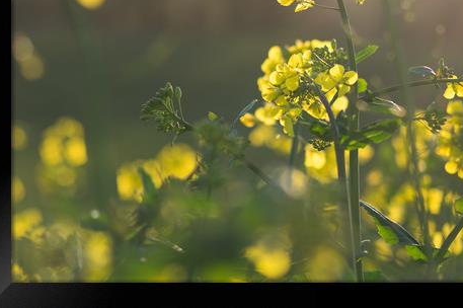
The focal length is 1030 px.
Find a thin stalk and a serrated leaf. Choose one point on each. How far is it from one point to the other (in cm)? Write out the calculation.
Thin stalk: at (400, 79), depth ≈ 54.5 cm
Serrated leaf: at (390, 226), depth ≈ 43.2 cm
Offset in the image plane ≈ 6.3 cm
Depth offset = 54.5 − 43.2 = 11.3 cm
Total distance = √(offset in the image plane² + depth offset²) = √(6.3² + 11.3²) = 12.9 cm
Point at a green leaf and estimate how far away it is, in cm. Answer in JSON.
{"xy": [357, 136], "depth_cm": 42.4}
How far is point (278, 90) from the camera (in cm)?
43.2
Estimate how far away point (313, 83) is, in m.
0.431
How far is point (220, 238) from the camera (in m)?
0.313
